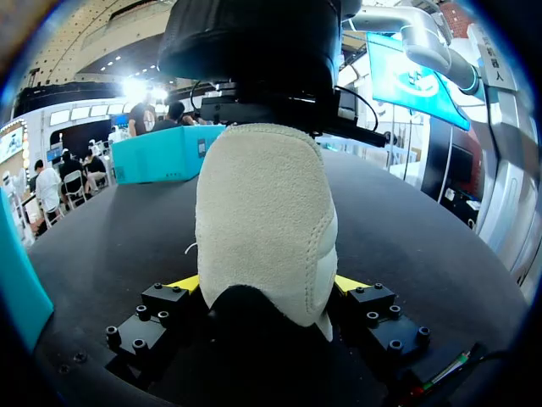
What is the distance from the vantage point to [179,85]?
15.641 ft

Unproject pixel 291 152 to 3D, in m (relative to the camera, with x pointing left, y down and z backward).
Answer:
(-0.008, -0.019, -0.060)

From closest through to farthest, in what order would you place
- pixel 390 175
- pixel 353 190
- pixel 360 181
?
pixel 353 190 < pixel 360 181 < pixel 390 175

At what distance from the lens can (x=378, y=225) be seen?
22.6cm

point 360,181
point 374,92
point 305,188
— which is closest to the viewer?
point 305,188

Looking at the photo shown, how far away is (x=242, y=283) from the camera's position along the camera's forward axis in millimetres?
65

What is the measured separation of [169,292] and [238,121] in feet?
0.35

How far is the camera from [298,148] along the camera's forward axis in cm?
6.0

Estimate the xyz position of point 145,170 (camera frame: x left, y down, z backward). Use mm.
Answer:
(350, -104, -411)

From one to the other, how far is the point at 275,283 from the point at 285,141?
52mm

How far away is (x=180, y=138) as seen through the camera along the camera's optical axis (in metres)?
0.37

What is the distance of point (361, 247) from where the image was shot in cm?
18.6

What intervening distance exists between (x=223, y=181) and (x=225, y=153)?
0.036ft

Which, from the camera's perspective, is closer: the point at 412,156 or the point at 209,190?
the point at 209,190

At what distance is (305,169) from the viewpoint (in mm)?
61

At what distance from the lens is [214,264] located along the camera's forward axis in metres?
0.07

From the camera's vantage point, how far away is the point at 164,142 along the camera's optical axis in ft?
1.23

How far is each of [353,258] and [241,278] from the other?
0.15 m

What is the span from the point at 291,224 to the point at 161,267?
159 millimetres

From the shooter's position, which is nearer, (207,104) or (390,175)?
(207,104)

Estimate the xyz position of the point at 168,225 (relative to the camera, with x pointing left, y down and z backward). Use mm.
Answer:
(145, 26, -227)

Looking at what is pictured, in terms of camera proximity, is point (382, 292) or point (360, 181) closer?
point (382, 292)

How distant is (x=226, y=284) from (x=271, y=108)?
9.6cm
